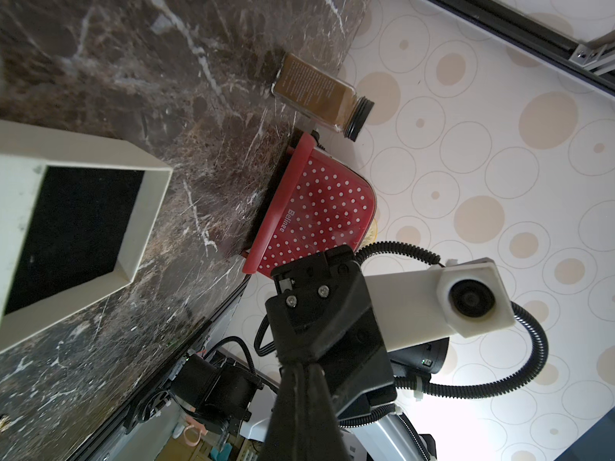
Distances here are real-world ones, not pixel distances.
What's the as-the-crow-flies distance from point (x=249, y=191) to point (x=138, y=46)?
They're about 257 mm apart.

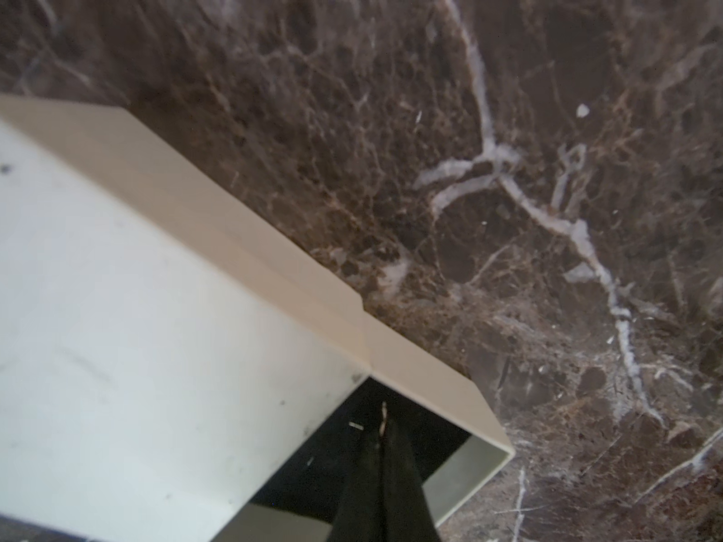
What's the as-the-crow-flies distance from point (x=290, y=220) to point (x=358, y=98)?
They're about 38 mm apart.

